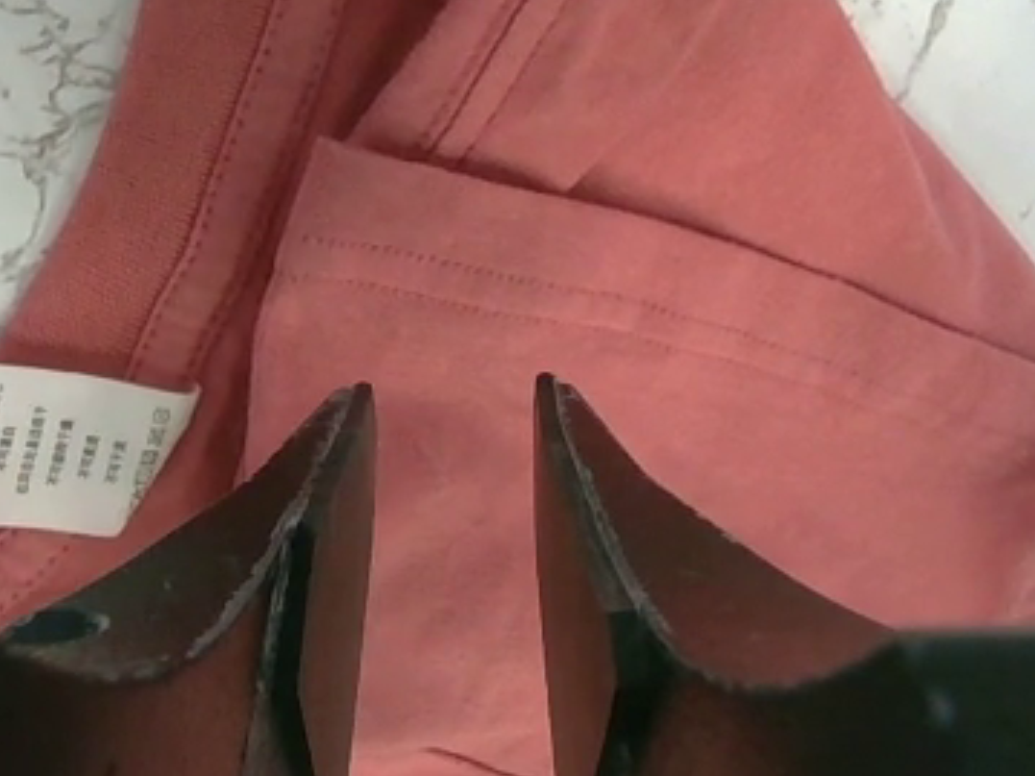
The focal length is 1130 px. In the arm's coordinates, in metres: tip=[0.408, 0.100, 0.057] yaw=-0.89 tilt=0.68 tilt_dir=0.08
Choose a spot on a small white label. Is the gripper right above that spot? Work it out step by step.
Small white label: pixel (56, 448)
Spot straight below the gripper: (373, 340)
Error right in the picture ≈ -0.047 m
Error up in the picture ≈ -0.013 m
Picture right, in the arm's axes = (cos(yaw), sin(yaw)) = (cos(-0.89), sin(-0.89)) = (0.629, -0.777)
Picture up, in the arm's axes = (-sin(yaw), cos(yaw)) = (0.777, 0.629)
Move = error right × picture right + error up × picture up = -0.047 × (0.629, -0.777) + (-0.013) × (0.777, 0.629) = (-0.040, 0.028) m
New position = tip + move = (0.408, 0.100) + (-0.040, 0.028) = (0.368, 0.128) m
Distance to move = √((-0.040)² + 0.028²) = 0.049 m
Lined up (within 0.02 m)? 0.049 ≥ 0.02, so no
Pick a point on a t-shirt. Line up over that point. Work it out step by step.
T-shirt: pixel (497, 96)
Spot straight below the gripper: (373, 340)
Error right in the picture ≈ 0.019 m
Error up in the picture ≈ 0.036 m
Picture right, in the arm's axes = (cos(yaw), sin(yaw)) = (cos(-0.89), sin(-0.89)) = (0.629, -0.777)
Picture up, in the arm's axes = (-sin(yaw), cos(yaw)) = (0.777, 0.629)
Move = error right × picture right + error up × picture up = 0.019 × (0.629, -0.777) + 0.036 × (0.777, 0.629) = (0.040, 0.008) m
New position = tip + move = (0.408, 0.100) + (0.040, 0.008) = (0.448, 0.108) m
Distance to move = √(0.040² + 0.008²) = 0.041 m
Lined up before moving (within 0.02 m)? 0.041 ≥ 0.02, so no
